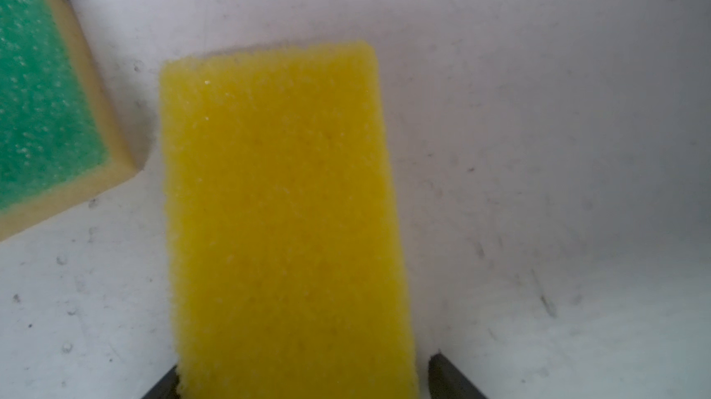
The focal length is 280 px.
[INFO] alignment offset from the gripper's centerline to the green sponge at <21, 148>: left: 8.6 cm, up: 6.6 cm
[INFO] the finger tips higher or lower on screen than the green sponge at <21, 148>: lower
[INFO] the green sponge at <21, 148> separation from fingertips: 11.1 cm
